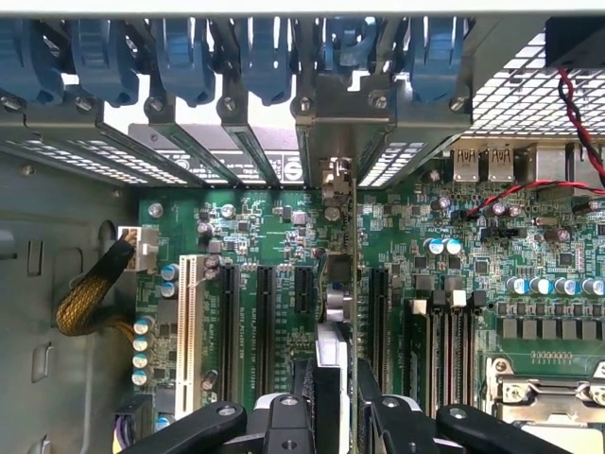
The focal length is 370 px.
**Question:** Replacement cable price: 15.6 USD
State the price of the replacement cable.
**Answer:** 15.6 USD

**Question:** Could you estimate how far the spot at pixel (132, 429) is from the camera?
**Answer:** 7.3 inches

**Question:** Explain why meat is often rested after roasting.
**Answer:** Resting lets the juices settle back into the meat, so less is lost when it is carved.

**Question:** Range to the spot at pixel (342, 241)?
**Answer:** 8.2 inches

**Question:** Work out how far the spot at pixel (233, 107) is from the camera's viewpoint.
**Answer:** 4.0 inches

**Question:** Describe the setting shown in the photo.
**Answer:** Inside an open metal computer case

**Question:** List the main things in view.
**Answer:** A green circuit board, expansion slots, blue plastic clips, a vertical card, bundled cables, red and black wires, a metal case and a black gripper.

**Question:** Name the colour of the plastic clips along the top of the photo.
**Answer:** Blue

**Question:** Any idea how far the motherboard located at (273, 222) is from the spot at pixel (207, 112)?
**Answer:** 4.4 inches

